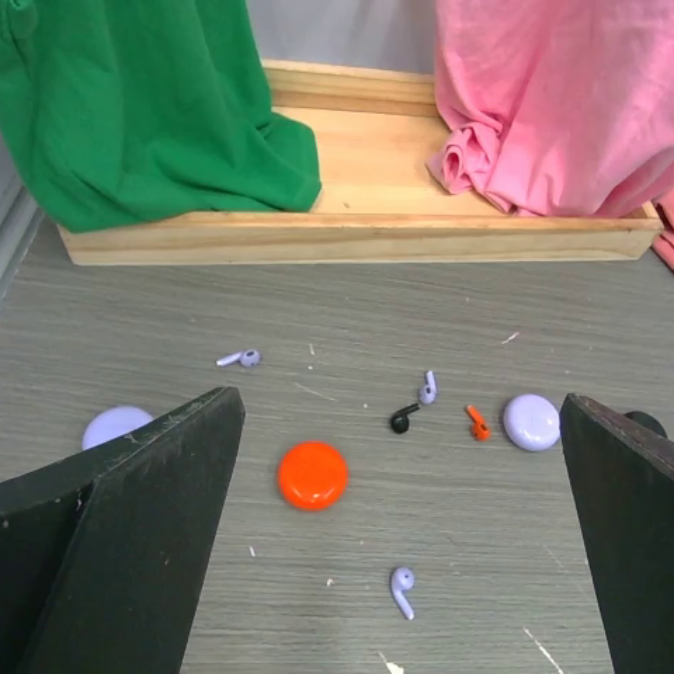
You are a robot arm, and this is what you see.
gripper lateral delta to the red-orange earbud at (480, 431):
right by 0.061 m
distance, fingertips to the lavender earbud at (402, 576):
0.269 m
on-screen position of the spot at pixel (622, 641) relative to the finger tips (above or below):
below
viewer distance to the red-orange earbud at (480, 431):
0.446 m
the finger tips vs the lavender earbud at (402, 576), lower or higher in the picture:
higher
